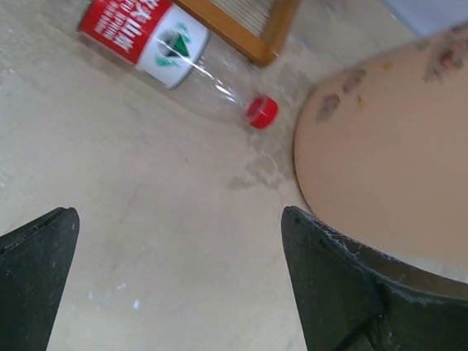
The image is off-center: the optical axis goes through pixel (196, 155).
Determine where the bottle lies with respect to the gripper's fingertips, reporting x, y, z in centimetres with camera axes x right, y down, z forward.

(-5.8, -13.2, 11.1)

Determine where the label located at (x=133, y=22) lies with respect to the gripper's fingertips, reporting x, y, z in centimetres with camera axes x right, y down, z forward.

(-4.0, -12.3, 11.9)

